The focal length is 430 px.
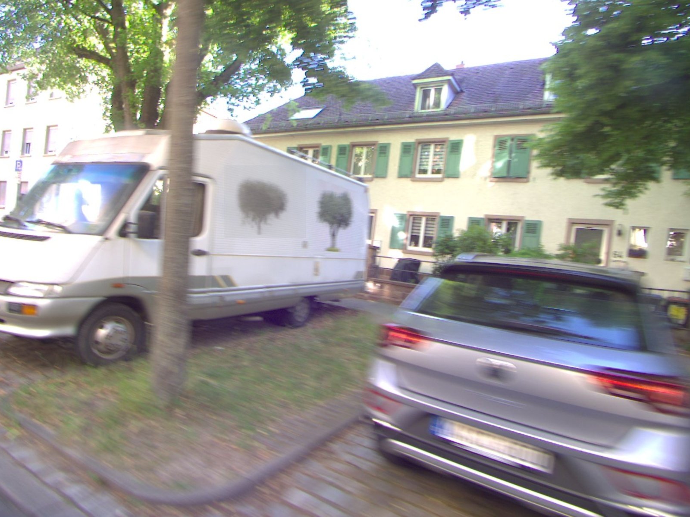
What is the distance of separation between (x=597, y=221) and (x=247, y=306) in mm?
12225

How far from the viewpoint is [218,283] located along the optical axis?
17.8 feet

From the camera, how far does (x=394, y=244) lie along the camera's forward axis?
16942mm

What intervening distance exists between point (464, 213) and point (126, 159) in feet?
42.7

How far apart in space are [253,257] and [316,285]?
182 cm

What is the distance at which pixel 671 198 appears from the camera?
12.8 metres

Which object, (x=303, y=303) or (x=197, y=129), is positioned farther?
(x=303, y=303)

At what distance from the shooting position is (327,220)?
7.79 meters

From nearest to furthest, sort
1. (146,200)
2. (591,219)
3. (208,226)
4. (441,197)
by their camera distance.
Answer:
(146,200)
(208,226)
(591,219)
(441,197)

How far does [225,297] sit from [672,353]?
4634 mm

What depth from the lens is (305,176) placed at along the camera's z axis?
7040mm

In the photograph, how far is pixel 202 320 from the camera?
531 centimetres

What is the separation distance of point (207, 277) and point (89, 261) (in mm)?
1424

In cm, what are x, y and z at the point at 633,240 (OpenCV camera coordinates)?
(882, -54, 1339)

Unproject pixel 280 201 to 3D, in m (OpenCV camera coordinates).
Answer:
(-1.09, -0.92, 7.21)

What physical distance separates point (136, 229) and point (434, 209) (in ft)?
43.4

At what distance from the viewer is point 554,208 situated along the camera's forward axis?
14.3m

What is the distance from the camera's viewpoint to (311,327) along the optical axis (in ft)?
24.5

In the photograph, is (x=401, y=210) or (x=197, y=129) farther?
(x=401, y=210)

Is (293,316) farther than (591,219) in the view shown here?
No

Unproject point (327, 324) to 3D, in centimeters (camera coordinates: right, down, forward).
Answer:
(-32, 113, 756)

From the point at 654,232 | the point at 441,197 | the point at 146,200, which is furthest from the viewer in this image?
the point at 441,197

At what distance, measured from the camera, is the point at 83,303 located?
402cm
